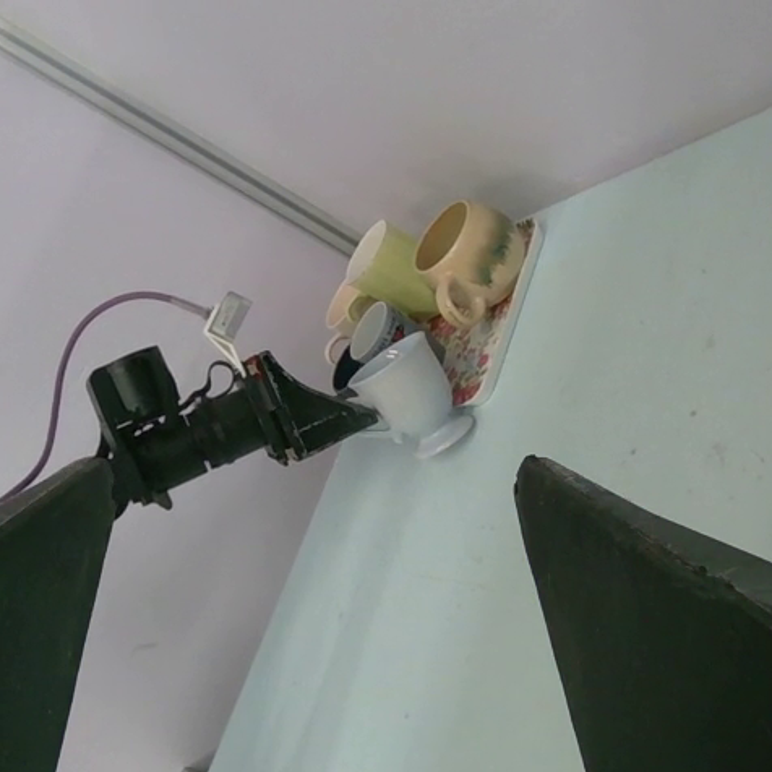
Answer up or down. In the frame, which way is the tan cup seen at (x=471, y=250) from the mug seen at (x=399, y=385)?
up
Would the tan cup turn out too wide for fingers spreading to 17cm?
No
